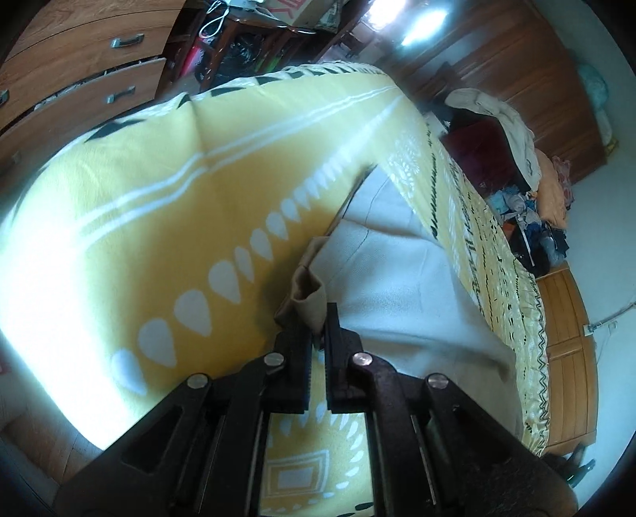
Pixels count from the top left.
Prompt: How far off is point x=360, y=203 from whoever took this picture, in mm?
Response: about 204 mm

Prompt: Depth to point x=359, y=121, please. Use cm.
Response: about 32.5 cm

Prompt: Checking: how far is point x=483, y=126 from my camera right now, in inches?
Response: about 44.6 in

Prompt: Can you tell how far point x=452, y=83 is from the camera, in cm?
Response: about 133.1 cm

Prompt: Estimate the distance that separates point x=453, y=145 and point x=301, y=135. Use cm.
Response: about 153.0 cm

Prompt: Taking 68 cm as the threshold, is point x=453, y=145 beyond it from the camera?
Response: yes

